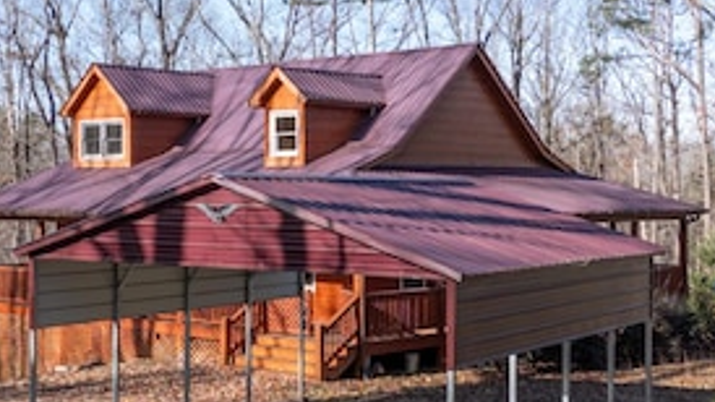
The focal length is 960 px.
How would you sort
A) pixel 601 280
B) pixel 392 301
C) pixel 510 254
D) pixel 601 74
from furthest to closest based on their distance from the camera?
pixel 601 74, pixel 392 301, pixel 601 280, pixel 510 254

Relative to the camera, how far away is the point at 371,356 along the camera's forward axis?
1801 centimetres

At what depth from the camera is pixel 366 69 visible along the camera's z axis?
23.0m

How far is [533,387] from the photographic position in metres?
17.4

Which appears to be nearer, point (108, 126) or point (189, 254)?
point (189, 254)

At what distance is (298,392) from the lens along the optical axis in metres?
16.5

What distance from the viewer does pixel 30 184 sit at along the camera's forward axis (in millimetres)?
22990

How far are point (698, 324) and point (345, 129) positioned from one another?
28.0 feet

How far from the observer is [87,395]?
1693cm

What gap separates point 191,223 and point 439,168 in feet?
33.3

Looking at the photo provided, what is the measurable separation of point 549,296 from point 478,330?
1738 mm

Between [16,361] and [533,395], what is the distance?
36.8 feet

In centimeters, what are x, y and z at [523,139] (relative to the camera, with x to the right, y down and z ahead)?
(397, -148, 2317)

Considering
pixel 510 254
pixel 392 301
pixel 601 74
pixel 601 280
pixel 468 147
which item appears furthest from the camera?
pixel 601 74

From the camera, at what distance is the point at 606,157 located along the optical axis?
49.3 m

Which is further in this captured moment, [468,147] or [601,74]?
[601,74]

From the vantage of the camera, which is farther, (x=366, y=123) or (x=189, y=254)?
(x=366, y=123)

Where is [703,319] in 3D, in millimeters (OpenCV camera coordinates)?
(7312, 2514, 20544)

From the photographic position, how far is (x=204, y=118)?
76.5 ft

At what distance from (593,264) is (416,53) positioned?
11.6m

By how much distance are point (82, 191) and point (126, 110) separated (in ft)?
7.27

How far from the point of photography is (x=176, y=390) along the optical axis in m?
16.8

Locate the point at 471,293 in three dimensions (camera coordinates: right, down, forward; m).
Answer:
(1.07, 0.88, 9.13)
